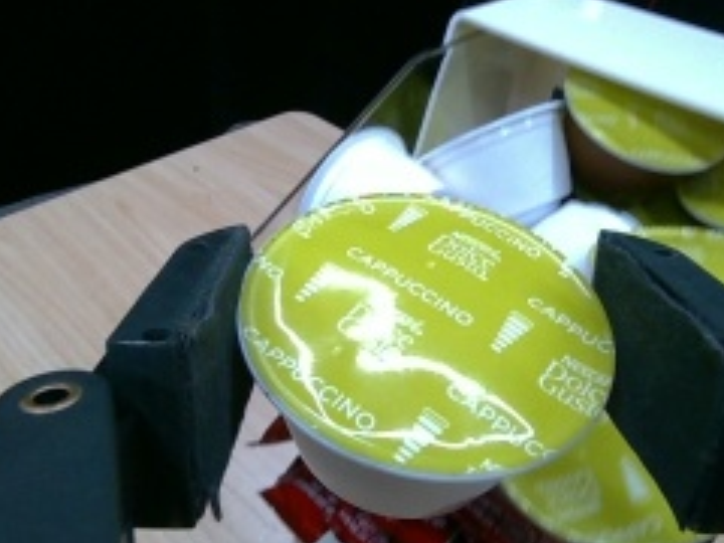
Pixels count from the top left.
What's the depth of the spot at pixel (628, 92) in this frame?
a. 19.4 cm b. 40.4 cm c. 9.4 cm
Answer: a
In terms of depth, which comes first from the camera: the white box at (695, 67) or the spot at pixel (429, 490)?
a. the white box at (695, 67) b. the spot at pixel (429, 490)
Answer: b
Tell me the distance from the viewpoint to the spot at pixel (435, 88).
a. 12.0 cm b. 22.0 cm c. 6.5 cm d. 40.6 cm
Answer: b
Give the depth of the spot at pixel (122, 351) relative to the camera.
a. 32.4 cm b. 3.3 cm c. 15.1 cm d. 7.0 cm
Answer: d
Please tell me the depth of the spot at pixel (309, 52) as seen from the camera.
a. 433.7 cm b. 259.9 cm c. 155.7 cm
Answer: c
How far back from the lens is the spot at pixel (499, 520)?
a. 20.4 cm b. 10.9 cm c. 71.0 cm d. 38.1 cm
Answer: a
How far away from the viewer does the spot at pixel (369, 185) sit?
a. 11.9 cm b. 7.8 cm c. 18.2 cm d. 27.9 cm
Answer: c
